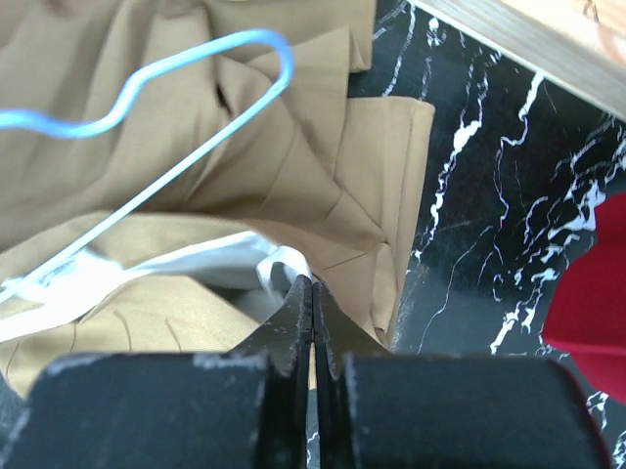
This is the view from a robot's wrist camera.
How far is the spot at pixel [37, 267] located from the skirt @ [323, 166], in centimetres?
Approx. 18.8 cm
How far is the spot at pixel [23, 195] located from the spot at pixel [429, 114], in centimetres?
Approx. 27.9 cm
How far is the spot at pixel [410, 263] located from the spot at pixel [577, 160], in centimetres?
Approx. 15.8 cm
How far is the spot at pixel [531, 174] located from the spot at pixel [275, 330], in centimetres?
Approx. 28.7 cm
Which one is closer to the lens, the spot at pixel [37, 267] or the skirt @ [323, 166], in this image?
The spot at pixel [37, 267]
